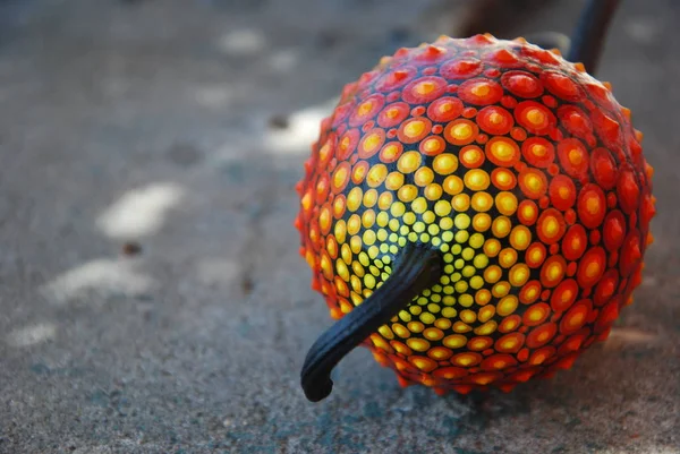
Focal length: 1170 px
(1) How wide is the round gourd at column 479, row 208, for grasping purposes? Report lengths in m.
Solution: It measures about 0.080 m.
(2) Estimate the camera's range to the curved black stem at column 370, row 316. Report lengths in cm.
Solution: I'd say 24.8 cm.
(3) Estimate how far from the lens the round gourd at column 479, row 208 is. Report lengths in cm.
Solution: Somewhere near 25.5 cm.
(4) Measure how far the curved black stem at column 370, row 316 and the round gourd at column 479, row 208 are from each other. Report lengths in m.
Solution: About 0.034 m.
